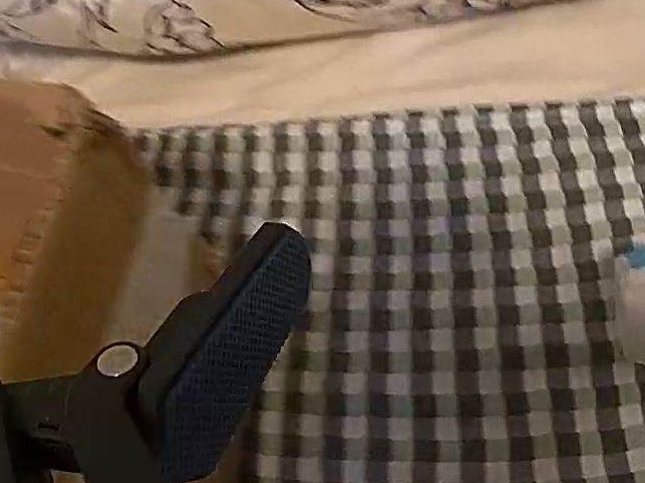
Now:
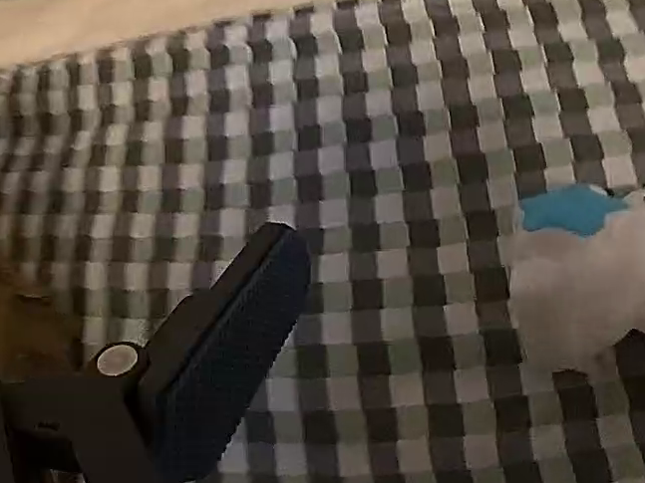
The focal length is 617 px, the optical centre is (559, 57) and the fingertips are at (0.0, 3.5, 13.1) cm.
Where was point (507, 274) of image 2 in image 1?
[606, 304]
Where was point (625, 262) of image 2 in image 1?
out of view
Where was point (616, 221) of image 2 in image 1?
out of view
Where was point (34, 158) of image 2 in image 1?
[211, 206]
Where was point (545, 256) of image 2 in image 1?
out of view
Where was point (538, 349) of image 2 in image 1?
[634, 348]
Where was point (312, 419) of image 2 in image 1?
[466, 400]
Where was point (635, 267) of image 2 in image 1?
out of view
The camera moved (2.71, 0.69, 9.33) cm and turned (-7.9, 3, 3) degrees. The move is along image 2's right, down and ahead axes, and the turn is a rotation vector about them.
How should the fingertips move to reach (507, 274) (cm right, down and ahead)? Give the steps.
Match in image 1: (606, 304)
Lens distortion: too large to triangulate
Depth ≈ 17.8 cm
Right of the camera ≈ -1.6 cm
Down from the camera ≈ 6.6 cm
From the fingertips = (right, down, depth) - fingertips = (-1.6, 6.6, 17.8) - (0.0, 3.5, 13.1) = (-1.6, 3.1, 4.7) cm
Between the fingers? no
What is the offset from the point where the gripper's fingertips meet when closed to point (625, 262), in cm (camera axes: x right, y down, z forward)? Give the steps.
Match in image 1: out of view, so can't triangulate
Depth ≈ 13.8 cm
Right of the camera ≈ 1.5 cm
Down from the camera ≈ 4.8 cm
From the fingertips = (right, down, depth) - fingertips = (1.5, 4.8, 13.8) - (0.0, 3.5, 13.1) = (1.5, 1.3, 0.7) cm
Between the fingers? maybe
